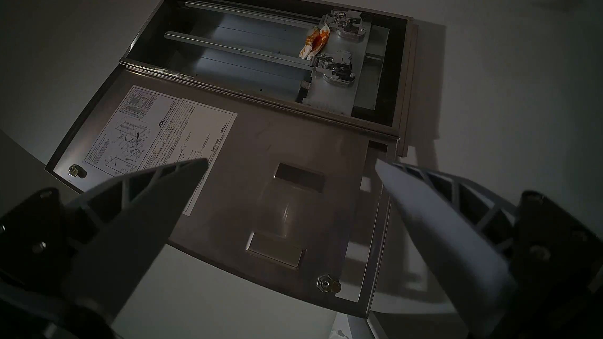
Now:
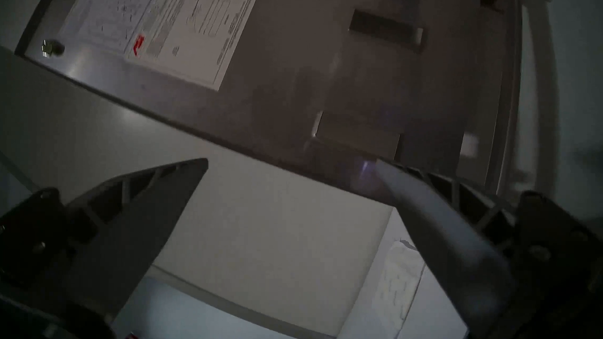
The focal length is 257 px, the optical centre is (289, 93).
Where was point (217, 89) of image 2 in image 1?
[188, 214]
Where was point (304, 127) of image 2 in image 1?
[241, 243]
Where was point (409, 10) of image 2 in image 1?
[315, 162]
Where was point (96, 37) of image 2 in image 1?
[110, 169]
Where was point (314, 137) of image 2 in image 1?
[247, 250]
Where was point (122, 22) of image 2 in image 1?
[130, 161]
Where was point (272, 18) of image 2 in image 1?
[227, 167]
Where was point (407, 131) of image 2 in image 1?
[307, 247]
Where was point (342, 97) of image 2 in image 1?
[267, 224]
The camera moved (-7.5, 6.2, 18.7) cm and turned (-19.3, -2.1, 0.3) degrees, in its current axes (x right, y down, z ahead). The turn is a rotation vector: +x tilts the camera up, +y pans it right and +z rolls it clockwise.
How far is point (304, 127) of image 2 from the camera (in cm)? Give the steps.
Match in image 1: (241, 243)
Lens distortion: too large to triangulate
Depth ≈ 26.3 cm
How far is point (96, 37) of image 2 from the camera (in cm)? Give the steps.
Match in image 1: (110, 169)
Lens distortion: too large to triangulate
Depth ≈ 31.2 cm
